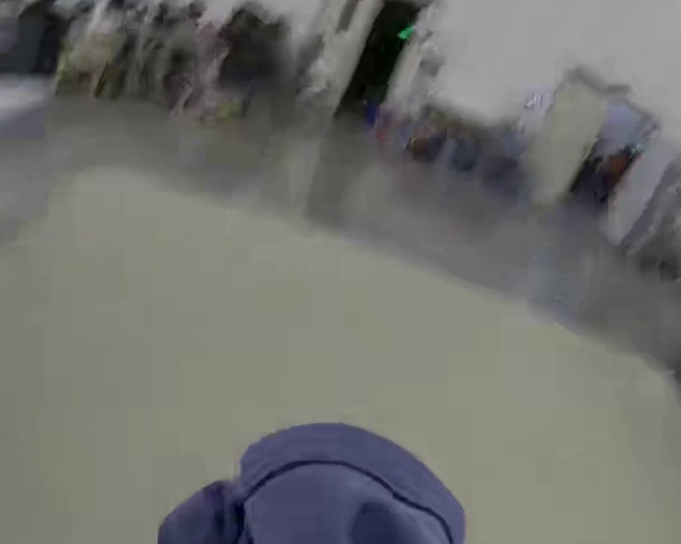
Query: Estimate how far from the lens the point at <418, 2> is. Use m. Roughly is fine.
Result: ~6.3 metres
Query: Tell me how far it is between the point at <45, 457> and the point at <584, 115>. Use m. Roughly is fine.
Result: ~7.7 metres
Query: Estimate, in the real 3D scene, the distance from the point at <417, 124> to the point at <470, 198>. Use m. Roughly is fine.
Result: ~1.8 metres
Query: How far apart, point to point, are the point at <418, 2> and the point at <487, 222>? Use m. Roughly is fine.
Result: ~3.9 metres
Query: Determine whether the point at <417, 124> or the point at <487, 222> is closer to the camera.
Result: The point at <487, 222>
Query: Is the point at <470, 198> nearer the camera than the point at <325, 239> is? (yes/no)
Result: No
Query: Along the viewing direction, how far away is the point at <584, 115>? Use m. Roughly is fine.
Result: ~6.5 metres
